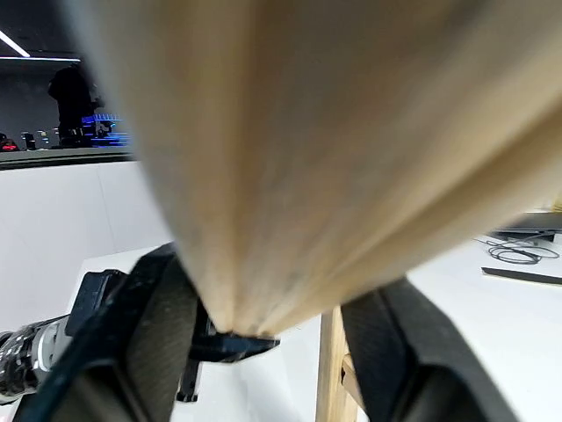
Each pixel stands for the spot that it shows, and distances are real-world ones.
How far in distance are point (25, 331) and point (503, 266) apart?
2.807ft

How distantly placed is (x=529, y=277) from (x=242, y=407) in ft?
2.139

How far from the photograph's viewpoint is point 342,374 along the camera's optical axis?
22.7 centimetres

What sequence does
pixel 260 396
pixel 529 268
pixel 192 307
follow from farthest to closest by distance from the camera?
pixel 529 268, pixel 260 396, pixel 192 307

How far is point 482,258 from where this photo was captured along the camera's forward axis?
0.667m

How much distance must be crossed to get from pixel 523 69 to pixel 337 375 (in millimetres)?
233

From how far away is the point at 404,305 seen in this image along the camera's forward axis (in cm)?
6.2

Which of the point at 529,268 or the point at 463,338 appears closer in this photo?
the point at 463,338

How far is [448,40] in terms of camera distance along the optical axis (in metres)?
0.050

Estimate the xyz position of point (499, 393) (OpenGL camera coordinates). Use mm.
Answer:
(39, -29, -46)

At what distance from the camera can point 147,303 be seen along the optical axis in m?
0.060

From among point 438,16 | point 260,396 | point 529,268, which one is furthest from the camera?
point 529,268

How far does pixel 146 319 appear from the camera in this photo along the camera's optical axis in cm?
5.8

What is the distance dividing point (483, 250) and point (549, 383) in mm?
438

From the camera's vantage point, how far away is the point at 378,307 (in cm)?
6.3

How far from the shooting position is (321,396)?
237 millimetres

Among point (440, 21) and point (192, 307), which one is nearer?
point (440, 21)

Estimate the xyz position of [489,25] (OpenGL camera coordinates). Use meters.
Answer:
(0.041, 0.039, -0.050)

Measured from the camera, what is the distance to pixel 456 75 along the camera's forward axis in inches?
2.05

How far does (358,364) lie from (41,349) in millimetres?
282

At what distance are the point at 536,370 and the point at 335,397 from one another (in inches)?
13.35

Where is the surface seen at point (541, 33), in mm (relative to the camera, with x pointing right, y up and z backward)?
(52, 38, -50)

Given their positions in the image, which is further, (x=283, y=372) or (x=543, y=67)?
(x=283, y=372)
